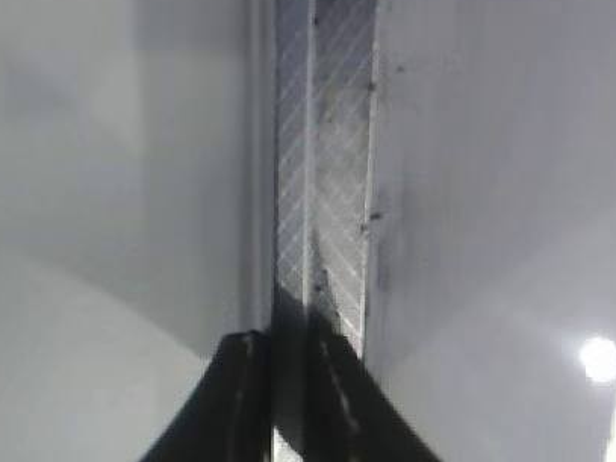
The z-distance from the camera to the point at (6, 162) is 4 inches.
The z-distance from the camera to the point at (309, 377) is 4 inches.
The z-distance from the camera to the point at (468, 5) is 4 inches.
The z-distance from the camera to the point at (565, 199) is 5 inches.
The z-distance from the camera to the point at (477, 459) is 6 inches.
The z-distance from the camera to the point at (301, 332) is 5 inches.
